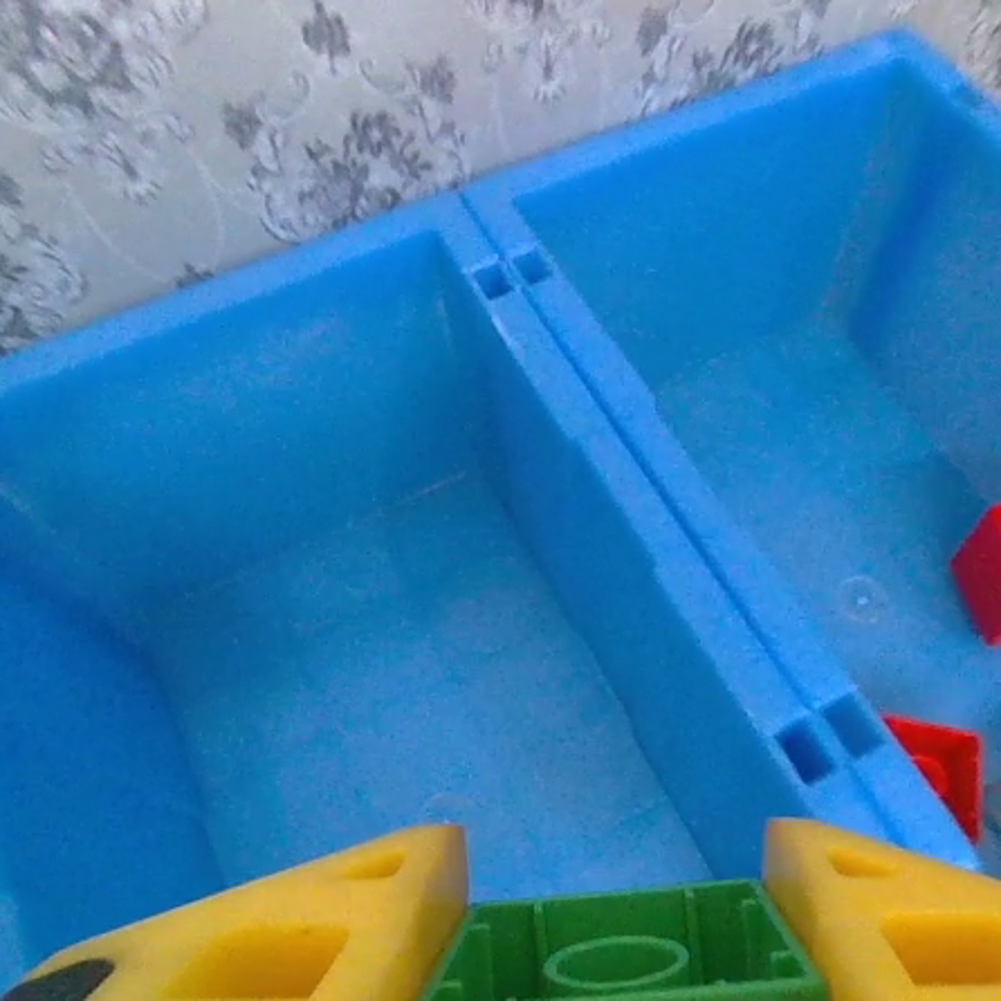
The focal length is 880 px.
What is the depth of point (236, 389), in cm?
23.8
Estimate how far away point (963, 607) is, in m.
0.29
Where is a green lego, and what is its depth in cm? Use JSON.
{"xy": [746, 999], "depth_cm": 6.4}
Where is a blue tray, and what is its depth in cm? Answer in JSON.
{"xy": [853, 315], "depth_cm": 33.5}
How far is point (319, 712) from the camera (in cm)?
27.9
